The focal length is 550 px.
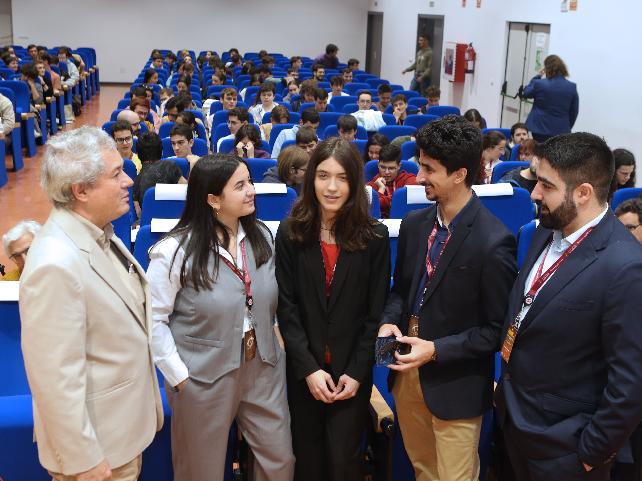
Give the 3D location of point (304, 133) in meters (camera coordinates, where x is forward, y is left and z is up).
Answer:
(4.63, 0.14, 0.91)

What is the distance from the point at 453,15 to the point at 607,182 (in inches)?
438

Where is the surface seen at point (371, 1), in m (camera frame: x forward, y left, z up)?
(18.06, -1.65, 7.88)

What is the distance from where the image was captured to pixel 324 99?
7.42m

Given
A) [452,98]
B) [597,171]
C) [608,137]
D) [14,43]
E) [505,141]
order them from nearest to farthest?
[597,171] < [505,141] < [608,137] < [452,98] < [14,43]

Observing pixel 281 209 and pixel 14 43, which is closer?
pixel 281 209

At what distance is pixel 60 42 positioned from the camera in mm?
17702

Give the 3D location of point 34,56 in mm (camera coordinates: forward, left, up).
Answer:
(12006, 6192, 3990)

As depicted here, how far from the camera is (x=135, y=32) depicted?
1796 cm

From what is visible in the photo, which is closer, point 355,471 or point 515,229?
point 355,471

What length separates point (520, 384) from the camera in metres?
1.57

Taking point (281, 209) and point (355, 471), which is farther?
point (281, 209)

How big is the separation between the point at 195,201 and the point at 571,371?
3.99ft

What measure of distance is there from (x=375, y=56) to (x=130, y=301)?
18.0 meters

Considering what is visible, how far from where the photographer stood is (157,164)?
13.6 ft

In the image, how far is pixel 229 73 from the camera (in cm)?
1256

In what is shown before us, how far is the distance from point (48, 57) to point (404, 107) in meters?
7.40

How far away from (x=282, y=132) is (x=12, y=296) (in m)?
3.90

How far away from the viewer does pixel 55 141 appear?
1.45 m

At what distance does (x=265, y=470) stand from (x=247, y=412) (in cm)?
20

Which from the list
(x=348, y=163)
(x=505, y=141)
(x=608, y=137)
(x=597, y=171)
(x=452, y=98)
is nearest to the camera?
(x=597, y=171)

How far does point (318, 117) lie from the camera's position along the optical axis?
232 inches

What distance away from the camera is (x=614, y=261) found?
4.58ft
